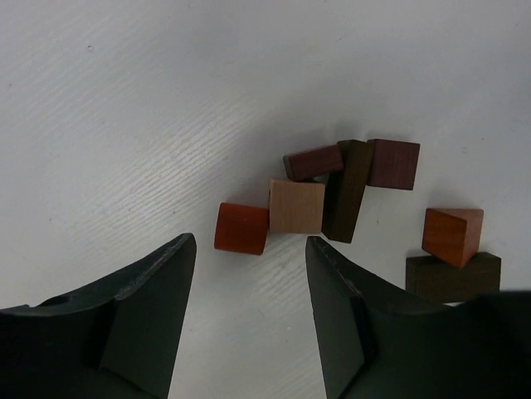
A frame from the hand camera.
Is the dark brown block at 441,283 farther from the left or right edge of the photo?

left

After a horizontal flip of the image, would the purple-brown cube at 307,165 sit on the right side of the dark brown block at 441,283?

yes

